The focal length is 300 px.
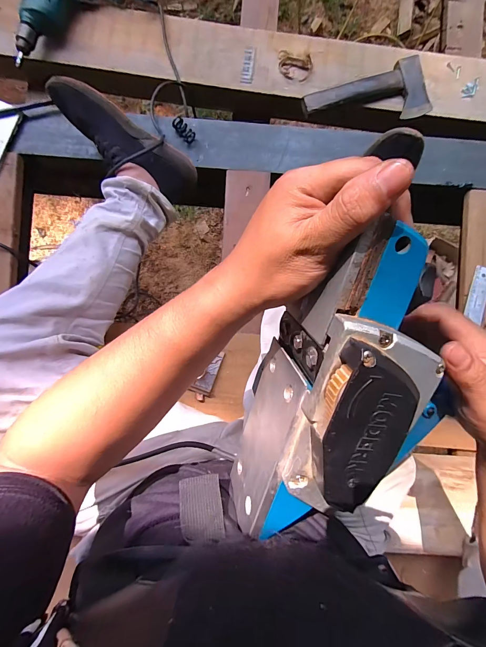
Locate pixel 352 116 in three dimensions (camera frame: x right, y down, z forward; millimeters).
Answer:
(241, -454, 656)

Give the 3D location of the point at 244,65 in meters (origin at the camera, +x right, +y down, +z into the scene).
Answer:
(0.003, -0.575, 0.667)

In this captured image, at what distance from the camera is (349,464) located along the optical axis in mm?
179

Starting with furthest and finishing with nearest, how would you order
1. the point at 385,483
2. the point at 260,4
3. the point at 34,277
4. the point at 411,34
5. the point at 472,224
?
1. the point at 411,34
2. the point at 260,4
3. the point at 472,224
4. the point at 34,277
5. the point at 385,483

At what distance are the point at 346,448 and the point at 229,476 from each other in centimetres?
17.9

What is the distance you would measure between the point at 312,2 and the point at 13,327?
222.4cm

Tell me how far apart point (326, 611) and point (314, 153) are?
66.5cm

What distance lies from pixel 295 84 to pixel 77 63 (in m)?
0.505

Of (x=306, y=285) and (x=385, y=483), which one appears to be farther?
(x=385, y=483)

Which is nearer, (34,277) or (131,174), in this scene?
(34,277)

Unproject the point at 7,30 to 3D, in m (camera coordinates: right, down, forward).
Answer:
(-0.551, -0.686, 0.700)

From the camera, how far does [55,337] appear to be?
0.386 m

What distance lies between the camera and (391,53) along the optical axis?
0.664m

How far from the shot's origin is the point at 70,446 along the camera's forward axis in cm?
21.9

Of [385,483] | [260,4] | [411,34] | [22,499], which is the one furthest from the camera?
[411,34]

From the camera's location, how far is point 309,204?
16.9 centimetres

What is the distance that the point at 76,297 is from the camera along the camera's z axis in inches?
16.98

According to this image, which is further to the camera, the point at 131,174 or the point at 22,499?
the point at 131,174

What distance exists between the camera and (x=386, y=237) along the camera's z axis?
0.533ft

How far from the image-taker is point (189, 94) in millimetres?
687

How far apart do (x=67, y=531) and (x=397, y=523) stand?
1.826 ft

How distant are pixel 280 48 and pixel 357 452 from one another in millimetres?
851

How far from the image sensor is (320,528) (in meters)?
0.278
